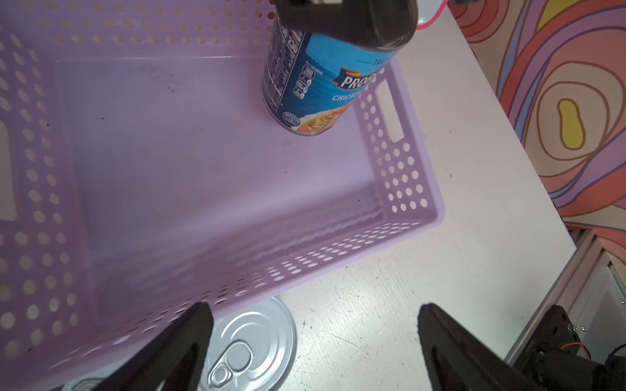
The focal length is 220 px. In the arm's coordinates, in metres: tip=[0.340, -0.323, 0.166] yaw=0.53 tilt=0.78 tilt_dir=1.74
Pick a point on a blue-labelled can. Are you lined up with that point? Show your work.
Blue-labelled can: pixel (315, 88)
Where the gripper would land if lowered vertically: (283, 290)
Error right in the picture ≈ 0.012 m
Error up in the picture ≈ 0.134 m
Picture right, in the arm's axes = (cos(yaw), sin(yaw)) = (cos(0.53), sin(0.53)) = (0.863, 0.506)
Picture up, in the arm's axes = (-sin(yaw), cos(yaw)) = (-0.506, 0.863)
Move = error right * picture right + error up * picture up = 0.012 * (0.863, 0.506) + 0.134 * (-0.506, 0.863) = (-0.057, 0.122) m
New position = tip + move = (0.340, -0.323) + (-0.057, 0.122) = (0.283, -0.201) m
Distance to move = sqrt((-0.057)^2 + 0.122^2) = 0.135 m
Lined up (within 0.02 m)? 0.135 >= 0.02, so no
